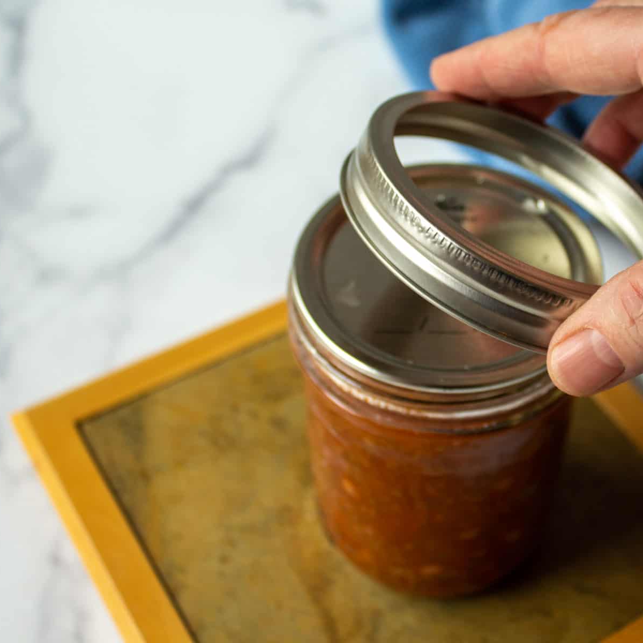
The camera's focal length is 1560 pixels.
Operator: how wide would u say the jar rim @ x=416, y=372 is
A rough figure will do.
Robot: approximately 7 cm
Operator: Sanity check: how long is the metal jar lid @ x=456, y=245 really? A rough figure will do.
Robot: approximately 7 cm
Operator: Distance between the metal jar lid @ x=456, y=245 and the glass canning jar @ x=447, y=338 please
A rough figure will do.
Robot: approximately 4 cm
